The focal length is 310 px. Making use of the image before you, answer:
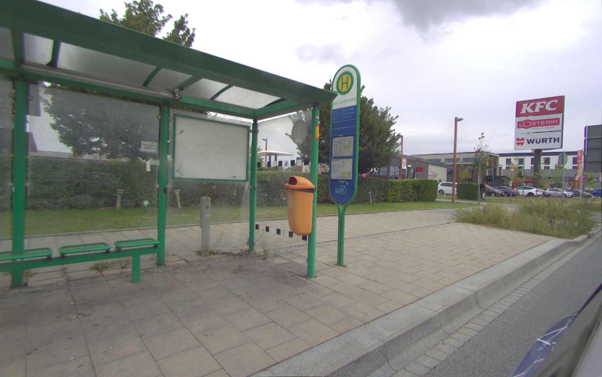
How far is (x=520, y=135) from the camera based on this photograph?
224 ft

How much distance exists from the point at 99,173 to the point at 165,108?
6461 millimetres

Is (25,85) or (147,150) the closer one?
(25,85)

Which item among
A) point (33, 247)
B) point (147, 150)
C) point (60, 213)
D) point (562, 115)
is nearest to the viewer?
point (147, 150)

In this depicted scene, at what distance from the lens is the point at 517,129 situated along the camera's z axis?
225 ft

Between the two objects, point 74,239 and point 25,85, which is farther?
point 74,239

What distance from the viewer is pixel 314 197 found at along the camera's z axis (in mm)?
4174

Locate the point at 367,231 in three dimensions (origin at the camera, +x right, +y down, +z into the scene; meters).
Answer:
(1.72, 1.09, 7.60)

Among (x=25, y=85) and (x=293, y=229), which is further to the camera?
(x=293, y=229)

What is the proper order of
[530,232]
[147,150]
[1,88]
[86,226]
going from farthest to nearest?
[530,232] > [86,226] > [147,150] > [1,88]

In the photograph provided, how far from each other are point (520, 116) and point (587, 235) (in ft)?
242

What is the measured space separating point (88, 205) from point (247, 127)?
22.1 feet

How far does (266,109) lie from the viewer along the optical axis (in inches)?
194

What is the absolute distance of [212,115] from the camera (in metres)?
4.79

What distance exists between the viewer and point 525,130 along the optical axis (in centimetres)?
6774

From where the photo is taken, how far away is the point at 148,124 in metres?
4.23

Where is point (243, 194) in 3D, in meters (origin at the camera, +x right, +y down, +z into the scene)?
(-2.15, 0.38, 12.56)

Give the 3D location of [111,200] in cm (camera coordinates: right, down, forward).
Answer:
(-579, 48, 972)

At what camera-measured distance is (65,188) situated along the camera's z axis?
878cm

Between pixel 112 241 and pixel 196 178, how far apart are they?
219 cm

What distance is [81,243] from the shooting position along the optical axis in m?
5.24

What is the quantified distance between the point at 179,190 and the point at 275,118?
6.33 m

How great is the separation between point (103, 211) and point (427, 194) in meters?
18.9
